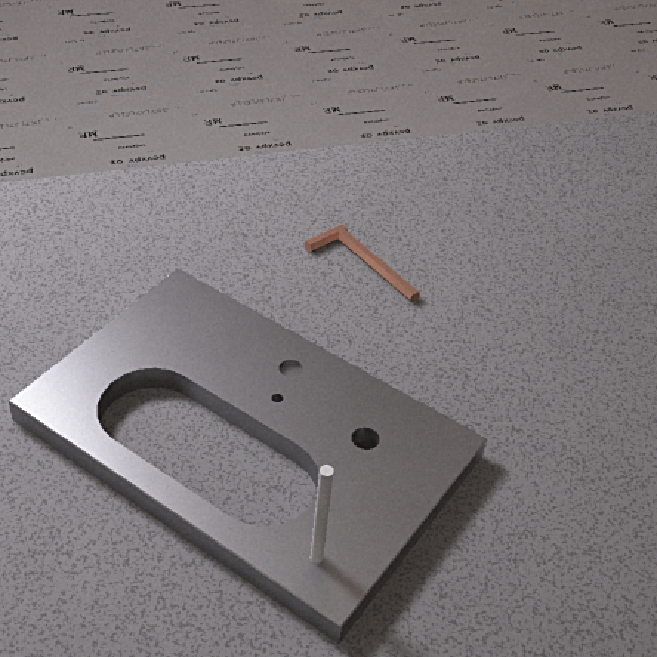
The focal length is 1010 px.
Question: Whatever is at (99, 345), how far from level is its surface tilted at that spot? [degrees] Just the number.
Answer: 0

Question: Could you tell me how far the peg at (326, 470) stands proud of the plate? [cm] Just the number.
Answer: 5

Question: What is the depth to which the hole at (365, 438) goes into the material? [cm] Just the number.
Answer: 1

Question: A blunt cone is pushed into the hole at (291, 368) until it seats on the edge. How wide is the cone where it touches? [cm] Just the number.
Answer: 1

